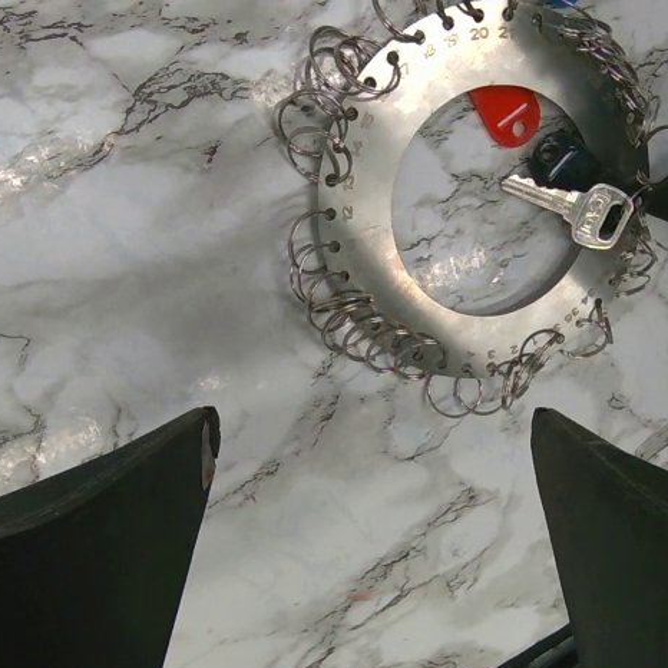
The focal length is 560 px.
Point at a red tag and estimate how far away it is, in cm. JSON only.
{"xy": [509, 108], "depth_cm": 21.3}
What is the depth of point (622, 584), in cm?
9.1
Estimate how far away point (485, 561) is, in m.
0.278
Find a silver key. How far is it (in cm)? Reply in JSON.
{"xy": [588, 208], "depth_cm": 22.4}
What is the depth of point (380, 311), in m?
0.218
